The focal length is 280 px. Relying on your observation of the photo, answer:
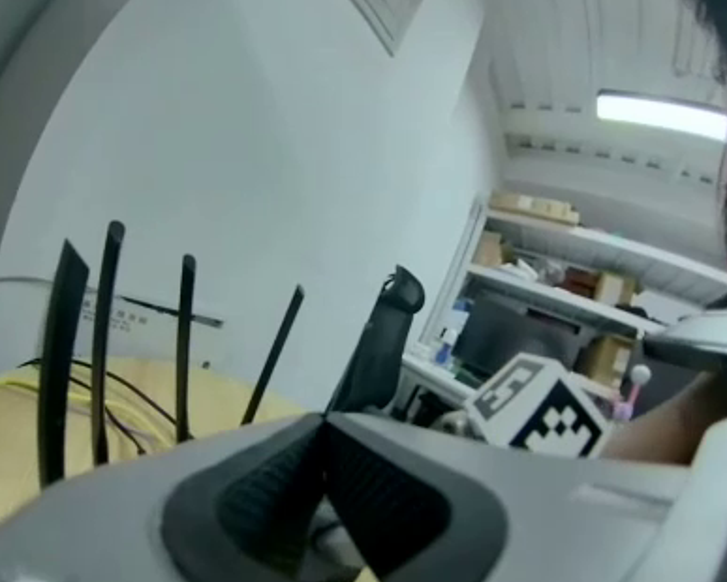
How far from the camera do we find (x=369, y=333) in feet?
3.665

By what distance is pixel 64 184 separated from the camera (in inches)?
9.38

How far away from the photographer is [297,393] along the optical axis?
783 millimetres

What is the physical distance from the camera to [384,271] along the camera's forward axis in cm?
90.0

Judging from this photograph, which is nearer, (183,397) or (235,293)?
(183,397)

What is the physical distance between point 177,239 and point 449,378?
1.351 m

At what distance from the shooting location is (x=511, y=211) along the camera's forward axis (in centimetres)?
179.3

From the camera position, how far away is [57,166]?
0.222 metres

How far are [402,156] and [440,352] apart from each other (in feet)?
3.835

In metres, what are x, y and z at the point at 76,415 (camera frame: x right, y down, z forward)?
(-0.289, 0.139, 0.191)

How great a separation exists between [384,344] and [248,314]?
0.759 meters

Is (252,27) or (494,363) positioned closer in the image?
(252,27)

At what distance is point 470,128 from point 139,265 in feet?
6.300

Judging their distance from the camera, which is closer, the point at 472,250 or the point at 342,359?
the point at 342,359

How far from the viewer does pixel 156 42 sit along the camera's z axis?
255 mm

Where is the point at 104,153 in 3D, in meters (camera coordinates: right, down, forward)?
(-0.353, -0.194, 0.266)

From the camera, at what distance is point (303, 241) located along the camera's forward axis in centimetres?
61.1

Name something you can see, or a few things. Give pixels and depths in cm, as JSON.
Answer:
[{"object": "antennas", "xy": [57, 363], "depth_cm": 6.9}]
